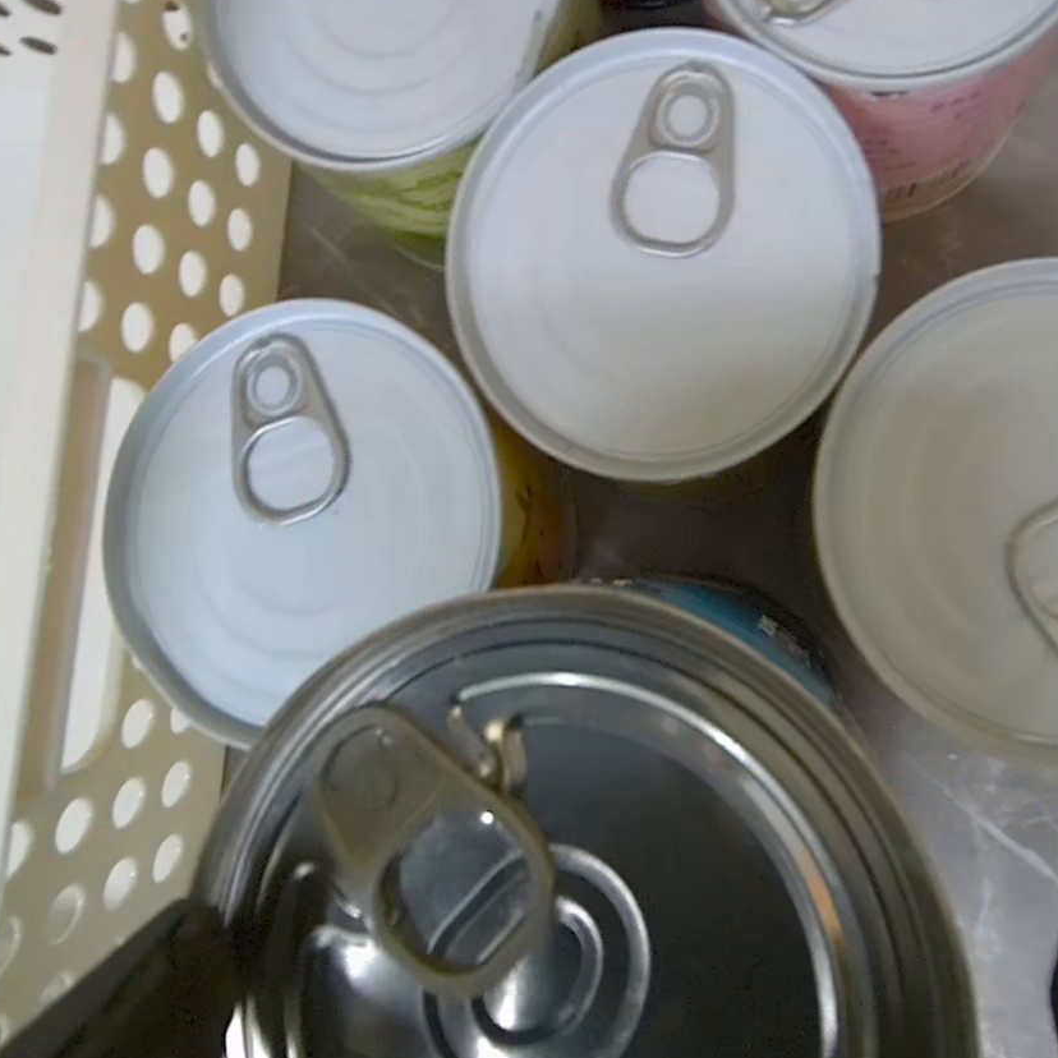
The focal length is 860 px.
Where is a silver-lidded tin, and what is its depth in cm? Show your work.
Pixel: (714, 1052)
Edges: (214, 903), (939, 900)
Apparent size = √((939 − 214)² + (903 − 900)²) = 725 px
Real size ≈ 7.5 cm
Depth = focal length × real size / apparent size = 860 × 7.5 / 725 = 8.9 cm
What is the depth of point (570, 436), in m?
0.149
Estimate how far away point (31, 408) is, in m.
0.140
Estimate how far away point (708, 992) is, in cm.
8.5
